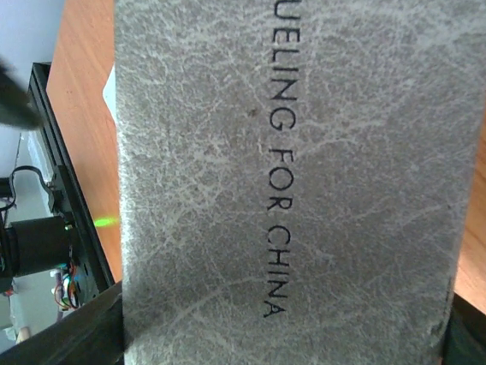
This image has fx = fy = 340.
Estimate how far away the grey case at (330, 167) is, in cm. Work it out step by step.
Physical size ≈ 6.2 cm
Opposite edges: (120, 167), (472, 167)
Size in pixels = 472 - 120 = 352 px
Depth = focal length * physical size / size in pixels = 340 * 6.2 / 352 = 6.0 cm
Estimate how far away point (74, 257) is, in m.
0.400
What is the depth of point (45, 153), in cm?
49.9
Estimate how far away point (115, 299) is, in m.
0.069
